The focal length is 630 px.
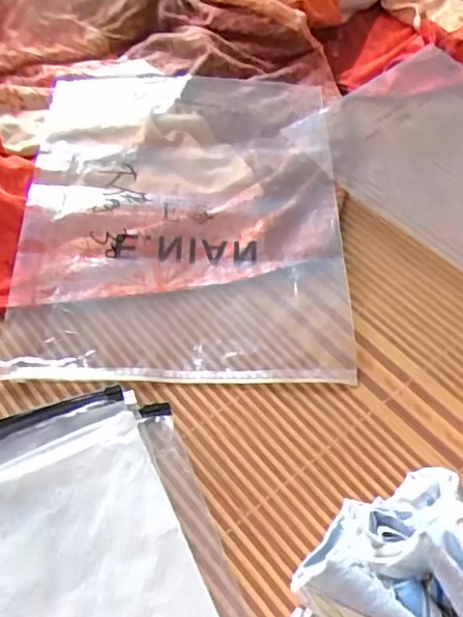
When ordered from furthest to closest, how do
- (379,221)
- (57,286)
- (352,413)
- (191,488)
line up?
1. (379,221)
2. (57,286)
3. (352,413)
4. (191,488)

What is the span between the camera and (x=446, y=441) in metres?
0.495

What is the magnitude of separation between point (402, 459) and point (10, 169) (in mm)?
448

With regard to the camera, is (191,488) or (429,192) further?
(429,192)

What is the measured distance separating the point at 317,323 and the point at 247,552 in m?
0.211

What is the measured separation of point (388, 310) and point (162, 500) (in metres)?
0.272

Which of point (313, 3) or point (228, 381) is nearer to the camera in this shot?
point (228, 381)

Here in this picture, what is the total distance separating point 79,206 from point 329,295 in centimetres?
25.3

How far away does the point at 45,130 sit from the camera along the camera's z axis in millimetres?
691

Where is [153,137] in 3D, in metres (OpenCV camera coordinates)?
(-0.082, -0.180, 0.667)

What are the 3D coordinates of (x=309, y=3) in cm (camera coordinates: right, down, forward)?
(9.8, -38.4, 79.8)

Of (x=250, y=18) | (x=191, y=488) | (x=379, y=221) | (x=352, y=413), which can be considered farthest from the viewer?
(x=250, y=18)

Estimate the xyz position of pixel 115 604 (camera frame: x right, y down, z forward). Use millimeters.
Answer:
(-73, 185, 397)

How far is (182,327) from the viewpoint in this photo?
552 millimetres

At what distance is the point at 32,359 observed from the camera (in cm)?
51.7

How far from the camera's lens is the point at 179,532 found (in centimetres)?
41.7

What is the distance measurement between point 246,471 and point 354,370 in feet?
0.428

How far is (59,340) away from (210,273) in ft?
0.489

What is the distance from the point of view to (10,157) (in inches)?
24.63

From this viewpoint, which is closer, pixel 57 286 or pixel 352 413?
pixel 352 413

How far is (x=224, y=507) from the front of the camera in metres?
0.452

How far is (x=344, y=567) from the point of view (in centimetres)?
26.1

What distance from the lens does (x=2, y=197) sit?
0.585m
